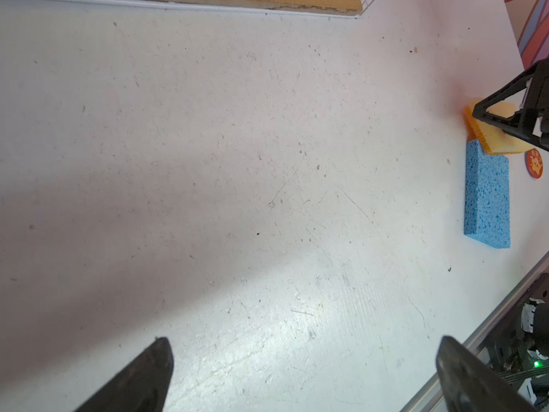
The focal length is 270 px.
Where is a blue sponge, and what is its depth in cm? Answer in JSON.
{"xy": [487, 179], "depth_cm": 34.7}
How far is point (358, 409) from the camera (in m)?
0.225
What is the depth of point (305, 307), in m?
0.214
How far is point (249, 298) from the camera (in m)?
0.194
